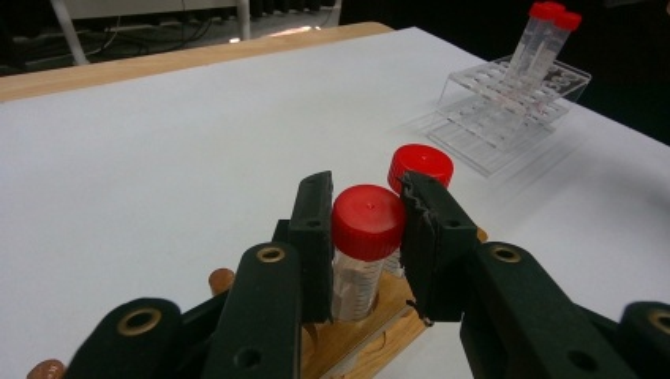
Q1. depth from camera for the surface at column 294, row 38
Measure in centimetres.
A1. The surface at column 294, row 38 sits about 57.0 cm away.

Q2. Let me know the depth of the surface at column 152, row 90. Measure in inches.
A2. Around 14.4 in.

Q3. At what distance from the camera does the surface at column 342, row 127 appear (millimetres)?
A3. Depth: 362 mm.

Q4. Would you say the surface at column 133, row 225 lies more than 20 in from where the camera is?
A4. No

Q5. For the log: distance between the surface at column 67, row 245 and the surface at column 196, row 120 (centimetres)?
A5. About 16.1 cm, straight-line.

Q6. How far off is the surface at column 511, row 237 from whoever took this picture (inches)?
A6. That's 11.0 in.

